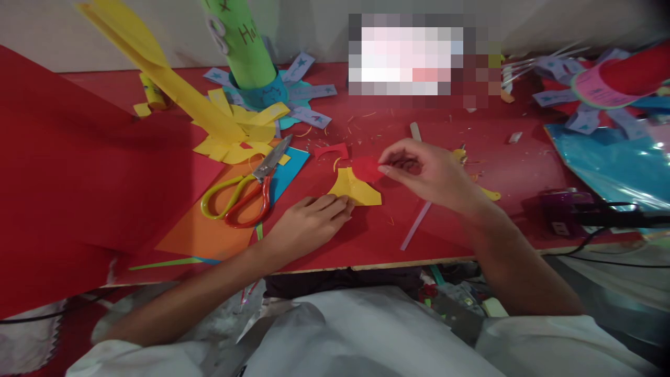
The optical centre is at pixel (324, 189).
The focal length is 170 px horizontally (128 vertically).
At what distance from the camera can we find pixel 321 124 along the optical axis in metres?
0.33

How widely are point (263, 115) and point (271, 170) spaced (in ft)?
0.48

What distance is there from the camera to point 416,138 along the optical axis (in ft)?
1.07

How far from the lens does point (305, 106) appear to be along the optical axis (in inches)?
13.32

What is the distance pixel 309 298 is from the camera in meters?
0.34

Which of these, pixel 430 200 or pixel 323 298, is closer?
pixel 430 200

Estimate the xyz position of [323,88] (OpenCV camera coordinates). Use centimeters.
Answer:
(-0.3, -28.3, 34.9)

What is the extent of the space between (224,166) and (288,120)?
17.1cm

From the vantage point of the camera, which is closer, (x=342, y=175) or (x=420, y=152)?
(x=420, y=152)

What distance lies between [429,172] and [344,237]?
181mm

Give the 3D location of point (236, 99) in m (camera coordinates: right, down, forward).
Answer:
(-0.181, -0.249, 0.342)

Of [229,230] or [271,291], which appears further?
[271,291]

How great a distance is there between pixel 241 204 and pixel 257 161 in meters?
0.11

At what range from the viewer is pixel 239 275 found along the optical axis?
0.719ft

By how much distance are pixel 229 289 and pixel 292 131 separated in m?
0.35

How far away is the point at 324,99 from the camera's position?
344 millimetres

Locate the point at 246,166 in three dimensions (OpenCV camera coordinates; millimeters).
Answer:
(-147, -60, 310)

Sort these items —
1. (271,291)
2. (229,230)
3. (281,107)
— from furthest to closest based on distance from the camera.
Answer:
(271,291) > (281,107) > (229,230)

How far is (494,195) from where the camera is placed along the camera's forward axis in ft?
0.94

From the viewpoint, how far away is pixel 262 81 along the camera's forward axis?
27.3 cm

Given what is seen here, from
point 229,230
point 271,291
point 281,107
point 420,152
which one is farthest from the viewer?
point 271,291

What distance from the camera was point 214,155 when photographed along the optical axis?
309mm

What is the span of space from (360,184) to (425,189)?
0.380 feet
